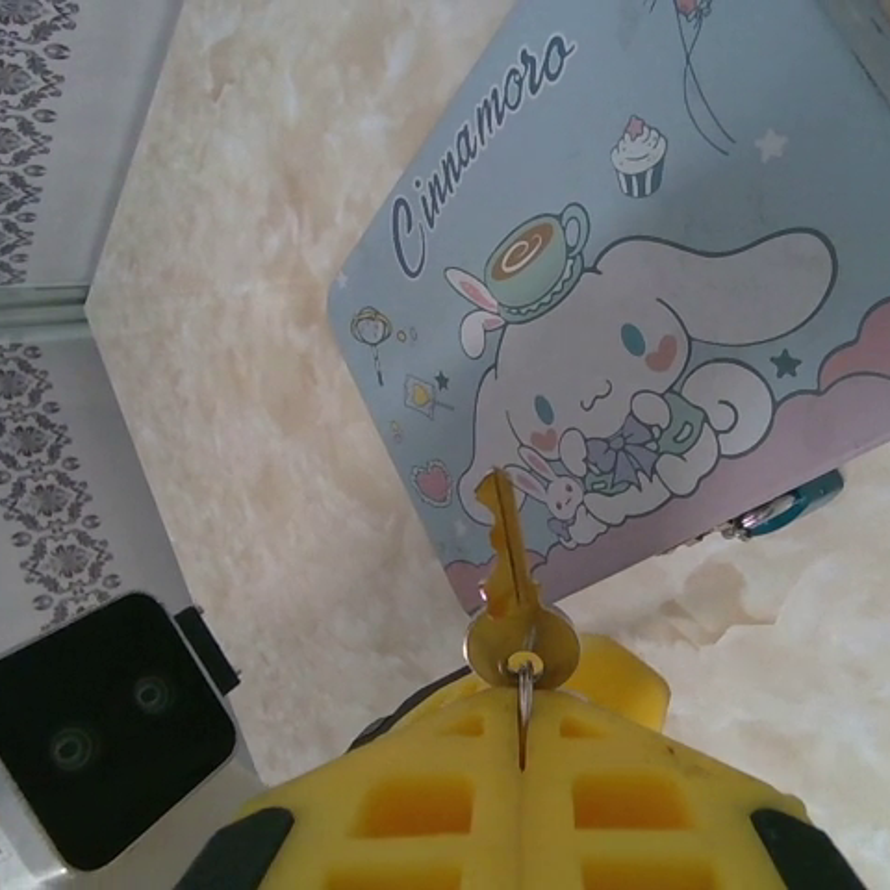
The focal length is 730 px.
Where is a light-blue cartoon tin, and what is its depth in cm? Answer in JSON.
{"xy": [707, 243], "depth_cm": 15.1}
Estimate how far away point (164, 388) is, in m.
0.581
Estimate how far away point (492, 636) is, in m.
0.092
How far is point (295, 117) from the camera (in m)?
0.376
